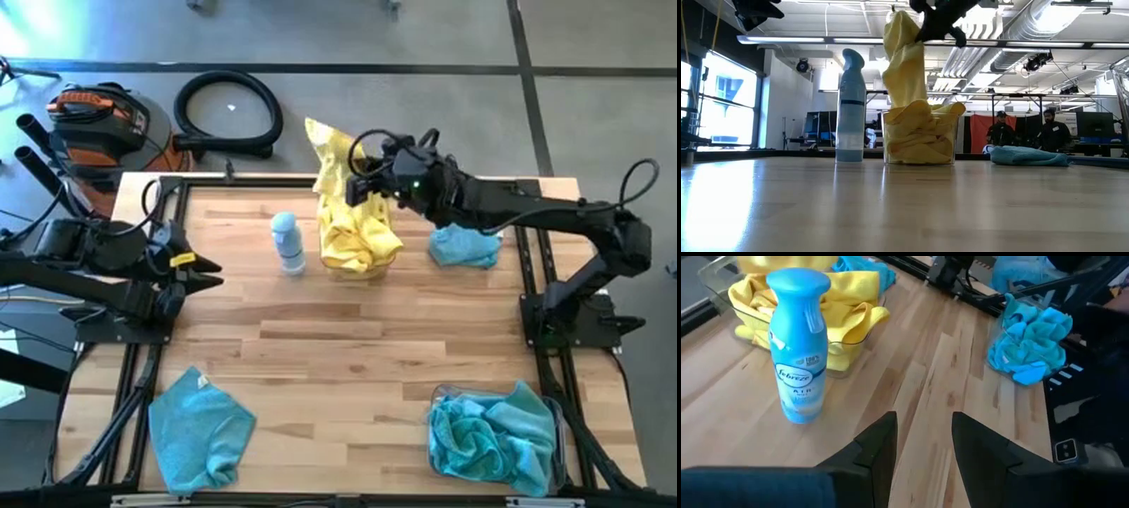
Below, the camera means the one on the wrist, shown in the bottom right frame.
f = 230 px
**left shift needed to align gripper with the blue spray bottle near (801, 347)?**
yep

